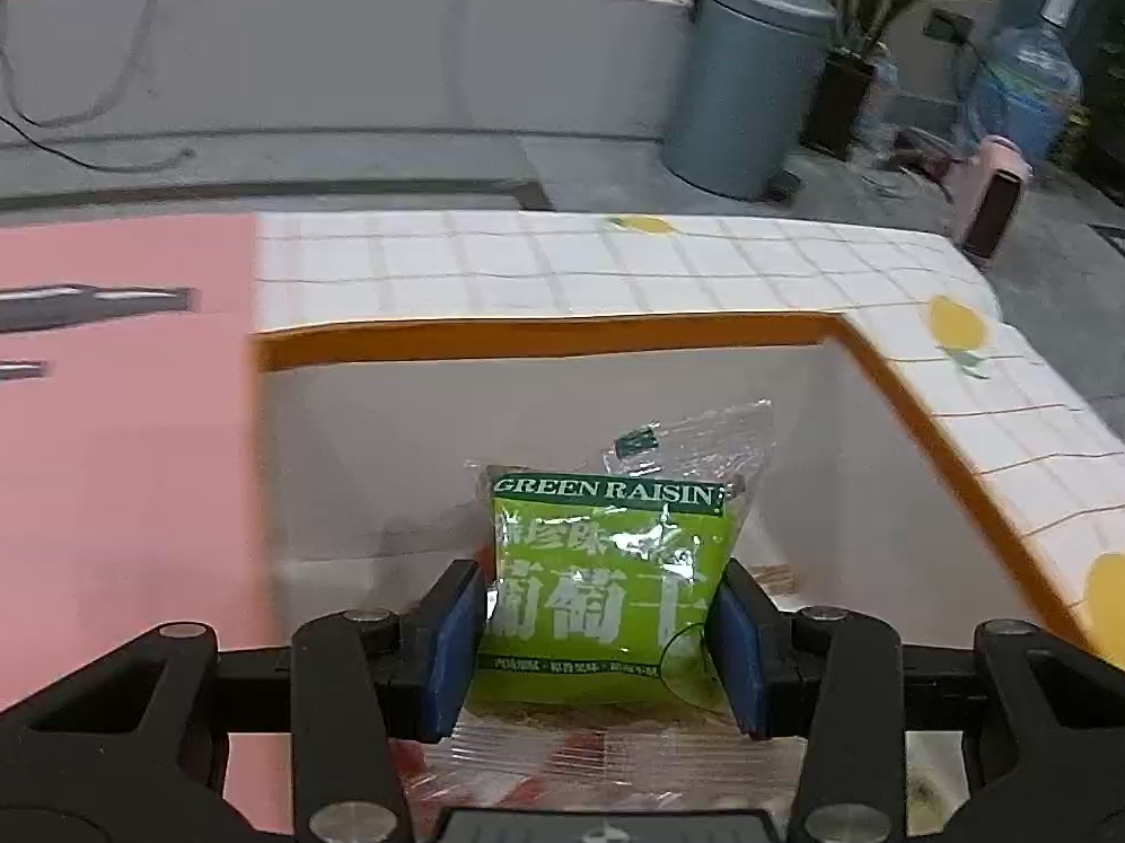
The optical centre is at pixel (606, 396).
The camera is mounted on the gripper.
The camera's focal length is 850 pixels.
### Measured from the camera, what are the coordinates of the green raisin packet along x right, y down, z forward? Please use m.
(0.001, 0.031, 0.135)

